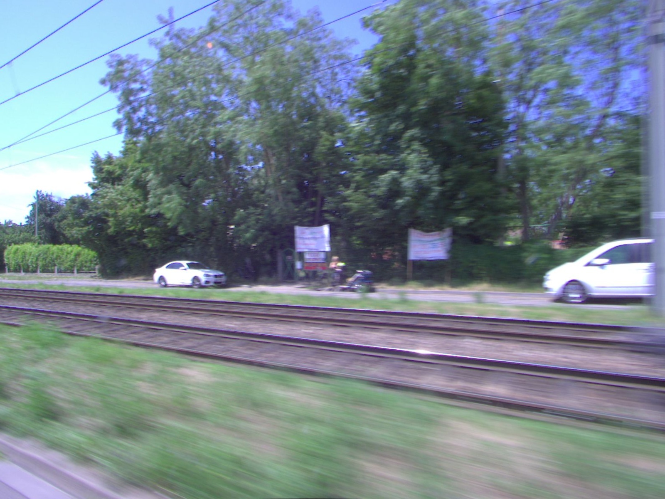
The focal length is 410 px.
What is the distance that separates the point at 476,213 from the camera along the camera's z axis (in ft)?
55.2

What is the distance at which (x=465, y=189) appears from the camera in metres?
16.8

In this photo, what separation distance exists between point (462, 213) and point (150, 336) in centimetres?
1360

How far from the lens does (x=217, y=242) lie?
24830 millimetres

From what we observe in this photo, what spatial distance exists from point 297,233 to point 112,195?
49.7 feet

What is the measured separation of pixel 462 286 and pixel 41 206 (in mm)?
60682

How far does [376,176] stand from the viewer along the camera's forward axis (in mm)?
18080

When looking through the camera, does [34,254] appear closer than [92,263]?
No

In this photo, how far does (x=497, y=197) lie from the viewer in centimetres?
1743

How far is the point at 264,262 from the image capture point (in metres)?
23.5

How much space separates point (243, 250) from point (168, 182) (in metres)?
5.62

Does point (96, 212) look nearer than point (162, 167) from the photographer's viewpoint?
No

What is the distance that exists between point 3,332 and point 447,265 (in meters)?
15.9

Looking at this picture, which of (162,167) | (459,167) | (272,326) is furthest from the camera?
(162,167)

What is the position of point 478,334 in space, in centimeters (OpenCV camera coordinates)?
(261, 147, 745)

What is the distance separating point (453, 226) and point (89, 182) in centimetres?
2805

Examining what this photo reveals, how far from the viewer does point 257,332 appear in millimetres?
8098

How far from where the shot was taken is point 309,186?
1089 inches

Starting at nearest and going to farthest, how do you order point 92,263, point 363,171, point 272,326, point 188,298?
1. point 272,326
2. point 188,298
3. point 363,171
4. point 92,263

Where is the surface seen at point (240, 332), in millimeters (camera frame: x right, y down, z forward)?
(-1727, 1497, 7527)

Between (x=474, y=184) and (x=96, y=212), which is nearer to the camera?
(x=474, y=184)

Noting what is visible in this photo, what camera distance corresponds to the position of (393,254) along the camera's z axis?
65.8 feet

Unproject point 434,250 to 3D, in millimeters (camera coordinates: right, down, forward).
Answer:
(4544, 39, 18558)
